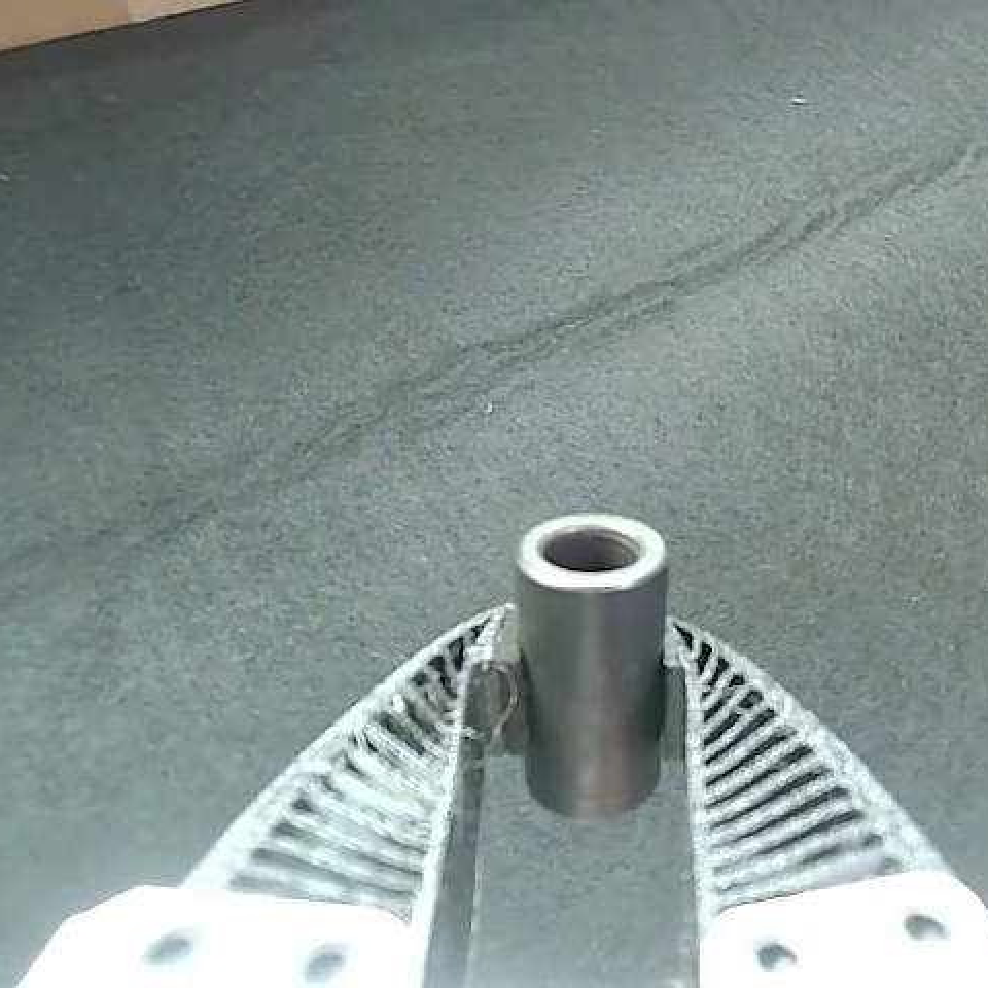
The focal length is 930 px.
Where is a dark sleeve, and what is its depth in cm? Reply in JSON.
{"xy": [591, 692], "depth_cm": 11.8}
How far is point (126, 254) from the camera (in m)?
0.26
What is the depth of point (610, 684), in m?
0.12
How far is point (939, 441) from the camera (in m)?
0.26
